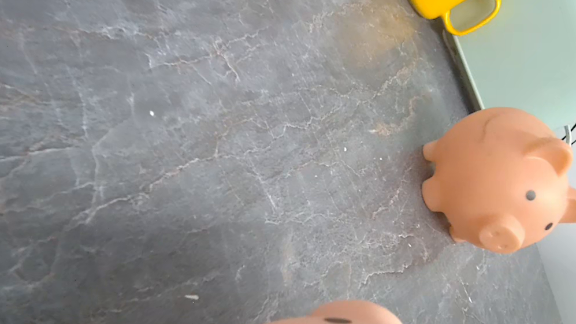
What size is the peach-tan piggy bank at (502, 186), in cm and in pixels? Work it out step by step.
Real size ≈ 10.8 cm
Opposite edges: (471, 115), (528, 245)
Apparent size = √((528 − 471)² + (245 − 115)²) = 142 px
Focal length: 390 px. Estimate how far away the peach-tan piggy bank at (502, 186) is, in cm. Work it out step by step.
Distance = focal length × real size / apparent size = 390 × 10.8 / 142 = 29.7 cm
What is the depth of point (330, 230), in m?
0.228
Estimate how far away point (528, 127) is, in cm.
29.6
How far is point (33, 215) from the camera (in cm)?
11.9
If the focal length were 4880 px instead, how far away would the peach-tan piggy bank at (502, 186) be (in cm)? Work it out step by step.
Distance = focal length × real size / apparent size = 4880 × 10.8 / 142 = 371.2 cm
